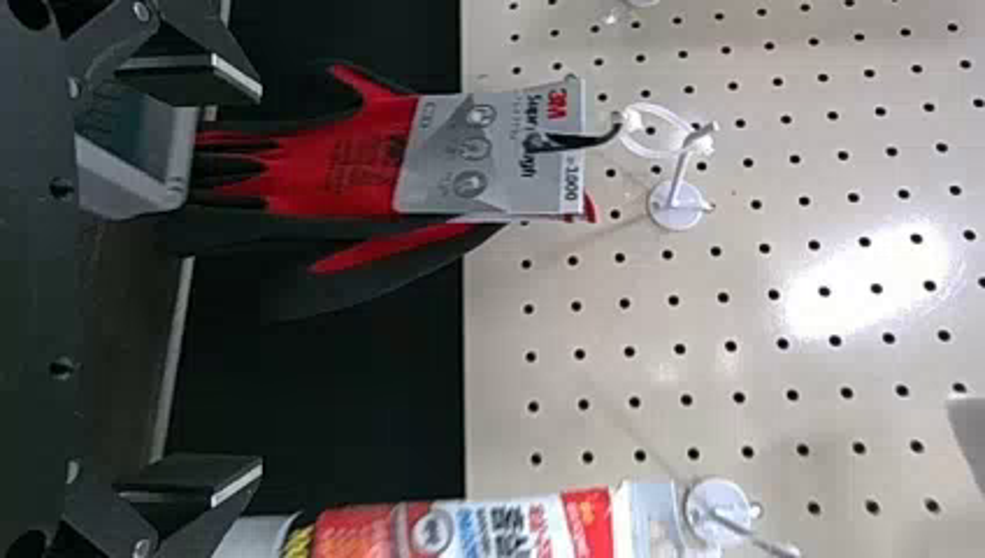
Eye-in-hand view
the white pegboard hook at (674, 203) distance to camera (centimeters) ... 31.2
